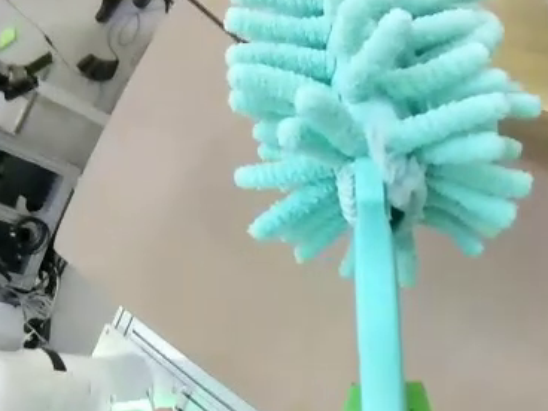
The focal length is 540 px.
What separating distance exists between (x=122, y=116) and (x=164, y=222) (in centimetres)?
24.0

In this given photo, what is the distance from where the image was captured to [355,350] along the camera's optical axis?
557mm

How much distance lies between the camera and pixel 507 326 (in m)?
0.481

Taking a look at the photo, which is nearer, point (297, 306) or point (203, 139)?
point (297, 306)

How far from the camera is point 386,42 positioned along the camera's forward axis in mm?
135

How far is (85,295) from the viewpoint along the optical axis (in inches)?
84.37

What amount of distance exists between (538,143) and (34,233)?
2.049 m

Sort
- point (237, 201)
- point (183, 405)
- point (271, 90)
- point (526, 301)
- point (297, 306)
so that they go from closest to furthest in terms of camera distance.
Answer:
point (271, 90) → point (526, 301) → point (297, 306) → point (237, 201) → point (183, 405)

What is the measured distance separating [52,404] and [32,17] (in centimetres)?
332.5

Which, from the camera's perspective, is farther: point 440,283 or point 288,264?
point 288,264

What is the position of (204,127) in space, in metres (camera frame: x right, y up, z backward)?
(-0.101, 0.114, -0.777)

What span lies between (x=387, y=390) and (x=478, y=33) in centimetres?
10.0

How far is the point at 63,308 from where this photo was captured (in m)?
2.205

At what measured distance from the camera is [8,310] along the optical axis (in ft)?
6.941

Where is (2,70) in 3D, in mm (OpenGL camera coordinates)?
(-369, 191, -662)

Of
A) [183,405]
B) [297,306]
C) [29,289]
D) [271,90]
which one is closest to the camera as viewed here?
[271,90]

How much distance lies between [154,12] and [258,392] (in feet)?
7.551

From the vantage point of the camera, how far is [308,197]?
0.163 m

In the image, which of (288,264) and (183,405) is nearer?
(288,264)

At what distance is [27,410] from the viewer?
2.158 feet

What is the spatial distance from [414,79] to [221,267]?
570mm

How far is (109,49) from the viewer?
8.540ft

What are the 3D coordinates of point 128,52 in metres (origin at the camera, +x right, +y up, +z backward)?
(-0.704, 0.747, -2.503)
